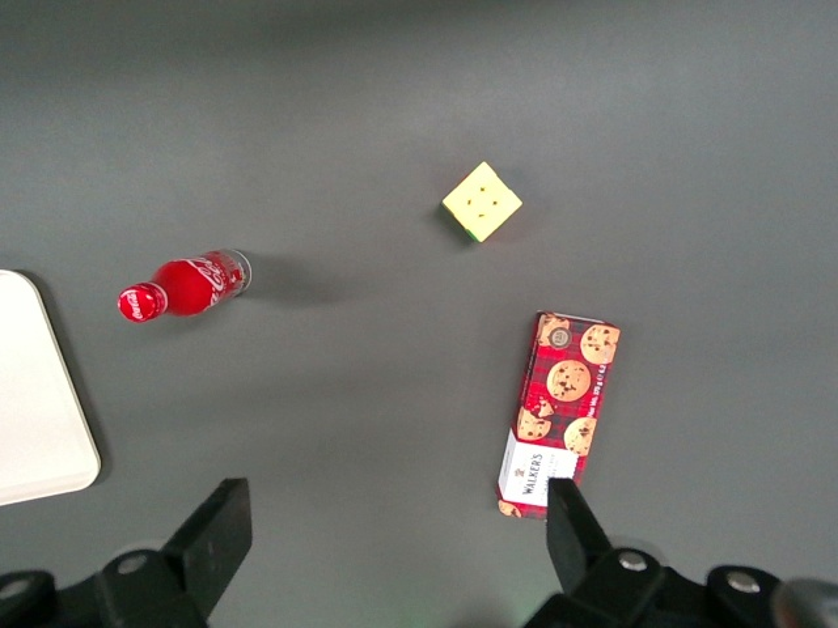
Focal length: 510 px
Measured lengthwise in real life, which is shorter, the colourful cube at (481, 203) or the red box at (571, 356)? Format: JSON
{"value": "colourful cube"}

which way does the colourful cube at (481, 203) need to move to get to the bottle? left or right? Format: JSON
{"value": "left"}

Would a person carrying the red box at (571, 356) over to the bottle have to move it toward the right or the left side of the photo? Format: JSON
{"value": "left"}

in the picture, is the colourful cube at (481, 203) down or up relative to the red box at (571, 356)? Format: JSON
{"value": "up"}

